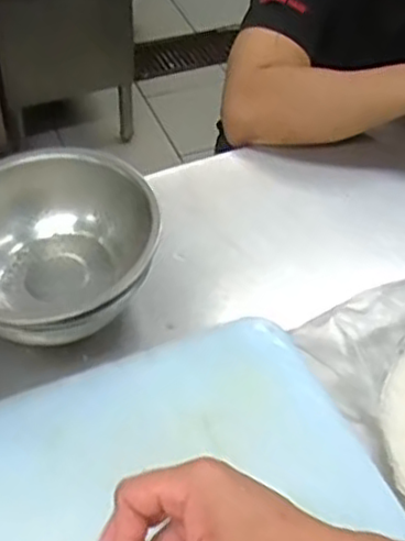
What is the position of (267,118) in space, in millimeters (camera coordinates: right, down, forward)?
(81, -188, 910)

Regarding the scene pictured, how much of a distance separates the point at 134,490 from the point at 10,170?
397mm

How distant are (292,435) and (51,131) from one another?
5.543 ft

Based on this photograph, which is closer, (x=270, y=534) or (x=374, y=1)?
(x=270, y=534)

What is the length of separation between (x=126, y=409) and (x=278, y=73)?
18.50 inches

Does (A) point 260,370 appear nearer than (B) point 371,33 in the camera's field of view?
Yes

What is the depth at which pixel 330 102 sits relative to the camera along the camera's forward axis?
35.54 inches

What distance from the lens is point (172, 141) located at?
2.198 metres

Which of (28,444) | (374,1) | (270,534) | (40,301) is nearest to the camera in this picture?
(270,534)

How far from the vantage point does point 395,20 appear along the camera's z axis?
3.260ft

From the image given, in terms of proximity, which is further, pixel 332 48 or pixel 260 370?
pixel 332 48

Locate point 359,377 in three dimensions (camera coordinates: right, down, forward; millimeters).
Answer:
(140, 95, 676)

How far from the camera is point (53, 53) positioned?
6.135ft

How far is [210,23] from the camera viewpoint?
100.97 inches

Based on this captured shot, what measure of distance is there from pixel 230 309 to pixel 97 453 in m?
0.215

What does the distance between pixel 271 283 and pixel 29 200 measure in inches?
10.45

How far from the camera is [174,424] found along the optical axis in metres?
0.632

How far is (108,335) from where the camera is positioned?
0.707 m

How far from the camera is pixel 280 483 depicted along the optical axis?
61.2 cm

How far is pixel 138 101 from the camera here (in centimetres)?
219.7

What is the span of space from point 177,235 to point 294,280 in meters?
0.134

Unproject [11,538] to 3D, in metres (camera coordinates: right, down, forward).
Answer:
(-0.145, 0.203, 0.580)

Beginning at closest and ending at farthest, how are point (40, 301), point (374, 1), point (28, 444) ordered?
1. point (28, 444)
2. point (40, 301)
3. point (374, 1)
